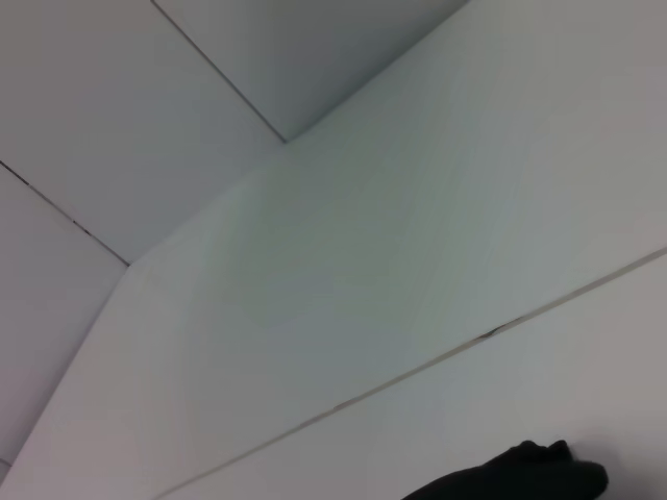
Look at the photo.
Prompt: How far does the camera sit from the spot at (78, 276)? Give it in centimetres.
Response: 107.3cm

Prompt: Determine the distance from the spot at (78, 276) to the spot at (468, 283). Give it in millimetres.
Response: 847mm

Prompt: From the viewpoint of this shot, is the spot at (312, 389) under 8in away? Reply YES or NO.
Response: NO

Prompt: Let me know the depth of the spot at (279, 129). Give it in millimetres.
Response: 947mm

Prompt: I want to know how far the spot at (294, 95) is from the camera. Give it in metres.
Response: 0.909m

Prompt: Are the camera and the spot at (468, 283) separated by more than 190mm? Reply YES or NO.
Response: YES

